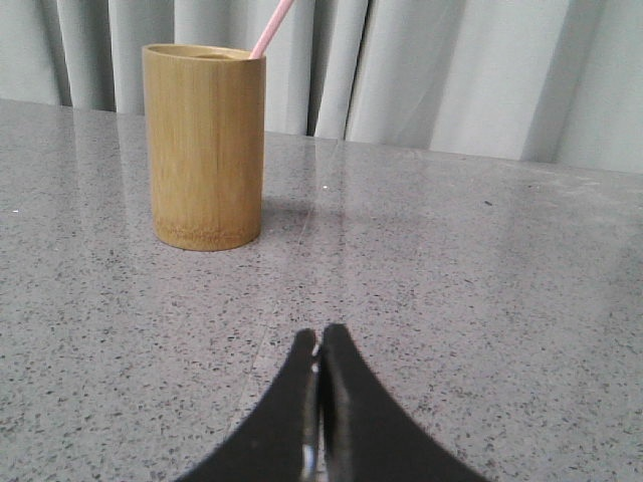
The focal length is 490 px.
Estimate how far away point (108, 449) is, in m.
0.191
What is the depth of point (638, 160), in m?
0.644
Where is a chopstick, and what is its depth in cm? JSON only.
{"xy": [272, 26], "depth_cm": 31.1}
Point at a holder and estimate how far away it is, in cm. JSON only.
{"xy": [206, 148], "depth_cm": 30.8}
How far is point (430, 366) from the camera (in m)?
0.253
